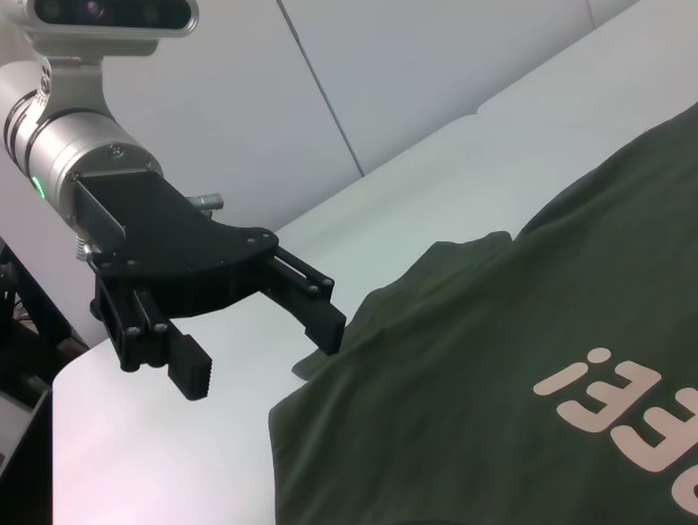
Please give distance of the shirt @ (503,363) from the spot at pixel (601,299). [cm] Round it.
8cm

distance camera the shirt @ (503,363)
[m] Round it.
0.44m

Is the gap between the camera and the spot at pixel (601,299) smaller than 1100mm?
yes

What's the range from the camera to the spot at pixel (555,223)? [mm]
547mm

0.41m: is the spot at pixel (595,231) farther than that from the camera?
yes

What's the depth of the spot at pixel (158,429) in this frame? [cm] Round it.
59cm

